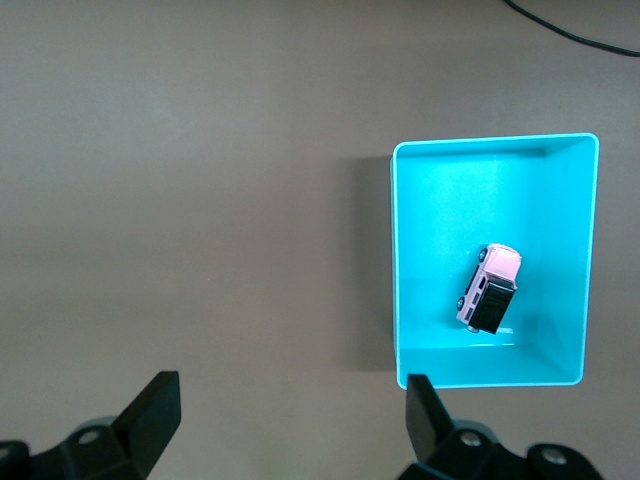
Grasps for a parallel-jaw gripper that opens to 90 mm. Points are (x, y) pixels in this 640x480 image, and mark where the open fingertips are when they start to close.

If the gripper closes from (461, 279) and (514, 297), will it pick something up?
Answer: Yes

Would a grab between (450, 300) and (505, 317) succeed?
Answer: Yes

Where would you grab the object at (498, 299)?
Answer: [[461, 278], [516, 295]]

